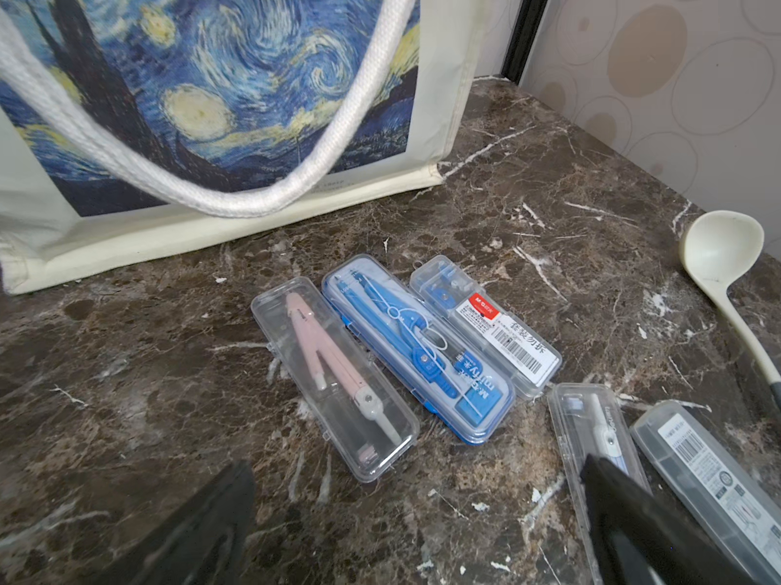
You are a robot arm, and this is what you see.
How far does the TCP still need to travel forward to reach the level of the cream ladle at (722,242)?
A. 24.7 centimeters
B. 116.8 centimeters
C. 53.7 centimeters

A. 24.7 centimeters

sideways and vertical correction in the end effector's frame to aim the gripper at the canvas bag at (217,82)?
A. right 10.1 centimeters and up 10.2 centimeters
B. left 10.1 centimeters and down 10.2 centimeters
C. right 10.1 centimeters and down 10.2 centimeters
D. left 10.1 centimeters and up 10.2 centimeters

D. left 10.1 centimeters and up 10.2 centimeters

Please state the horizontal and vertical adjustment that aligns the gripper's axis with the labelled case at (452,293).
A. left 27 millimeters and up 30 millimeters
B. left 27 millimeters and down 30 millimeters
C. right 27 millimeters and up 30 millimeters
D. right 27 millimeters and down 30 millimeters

D. right 27 millimeters and down 30 millimeters

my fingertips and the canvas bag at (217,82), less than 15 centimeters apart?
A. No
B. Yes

A. No

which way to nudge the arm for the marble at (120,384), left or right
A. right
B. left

B. left

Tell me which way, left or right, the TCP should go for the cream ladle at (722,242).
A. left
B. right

B. right

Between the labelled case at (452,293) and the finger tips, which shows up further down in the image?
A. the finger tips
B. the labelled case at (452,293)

A. the finger tips

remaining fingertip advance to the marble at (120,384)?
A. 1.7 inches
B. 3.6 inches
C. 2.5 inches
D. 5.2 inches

B. 3.6 inches

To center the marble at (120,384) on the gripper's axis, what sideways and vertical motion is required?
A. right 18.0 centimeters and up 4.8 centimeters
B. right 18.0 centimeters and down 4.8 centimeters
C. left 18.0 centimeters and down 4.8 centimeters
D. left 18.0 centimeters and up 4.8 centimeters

C. left 18.0 centimeters and down 4.8 centimeters

